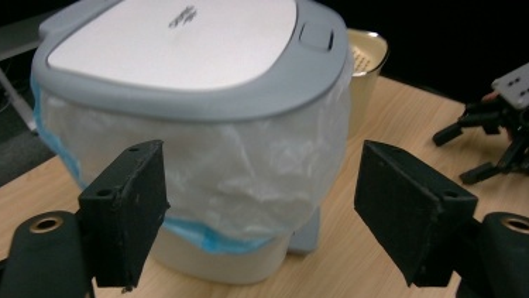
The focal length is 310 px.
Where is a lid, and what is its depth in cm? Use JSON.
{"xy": [206, 60], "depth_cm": 17.9}
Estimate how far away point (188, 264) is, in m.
0.327
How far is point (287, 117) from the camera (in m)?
0.160
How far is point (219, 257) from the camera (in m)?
0.295
